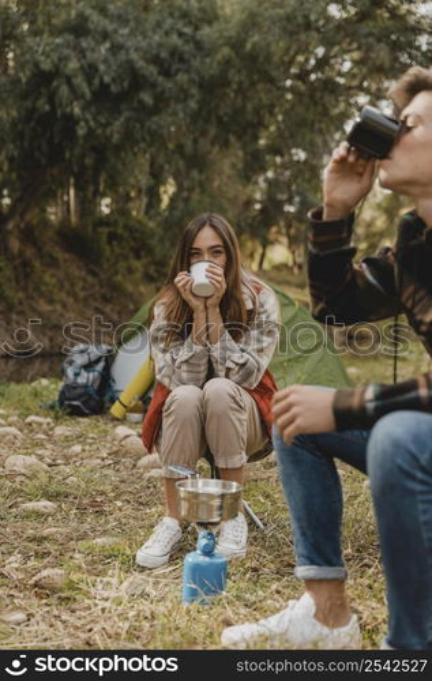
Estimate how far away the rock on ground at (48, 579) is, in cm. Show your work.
Endpoints: (31, 580), (66, 580)
Physical size ~ 10.1 cm
Apparent size = 66 - 31 = 35 px
Focal length ~ 750 px
Depth = focal length * physical size / apparent size = 750 * 10.1 / 35 = 216.4 cm
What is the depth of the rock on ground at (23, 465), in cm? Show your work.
Endpoints: (4, 463), (48, 467)
Physical size ~ 21.2 cm
Apparent size = sqrt((48 - 4)**2 + (467 - 463)**2) = 44 px
Depth = focal length * physical size / apparent size = 750 * 21.2 / 44 = 361.4 cm
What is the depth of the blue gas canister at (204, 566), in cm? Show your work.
Endpoints: (207, 529), (203, 602)
Physical size ~ 20.0 cm
Apparent size = sqrt((207 - 203)**2 + (602 - 529)**2) = 73 px
Depth = focal length * physical size / apparent size = 750 * 20.0 / 73 = 205.5 cm
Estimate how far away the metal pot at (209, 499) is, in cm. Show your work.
Endpoints: (178, 501), (240, 501)
Physical size ~ 16.7 cm
Apparent size = 240 - 178 = 62 px
Depth = focal length * physical size / apparent size = 750 * 16.7 / 62 = 202.0 cm
